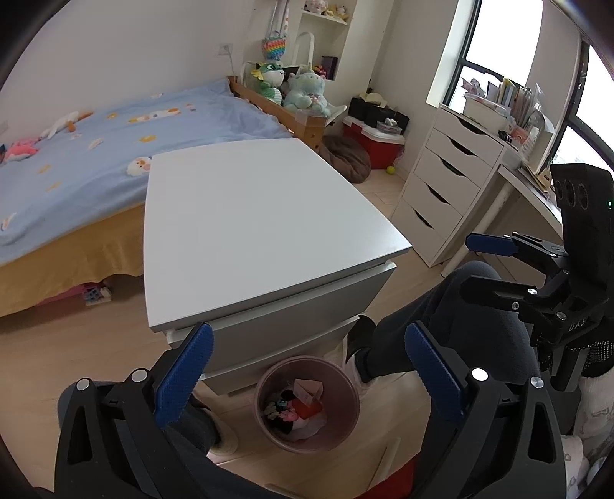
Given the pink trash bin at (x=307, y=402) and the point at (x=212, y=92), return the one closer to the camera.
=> pink trash bin at (x=307, y=402)
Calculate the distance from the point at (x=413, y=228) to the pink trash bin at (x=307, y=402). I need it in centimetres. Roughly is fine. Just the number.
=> 93
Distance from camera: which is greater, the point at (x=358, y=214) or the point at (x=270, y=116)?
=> point at (x=270, y=116)
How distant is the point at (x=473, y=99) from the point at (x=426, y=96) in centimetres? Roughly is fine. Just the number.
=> 77
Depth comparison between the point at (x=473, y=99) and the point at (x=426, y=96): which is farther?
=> point at (x=426, y=96)
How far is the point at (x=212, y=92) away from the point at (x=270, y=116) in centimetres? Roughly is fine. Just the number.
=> 77
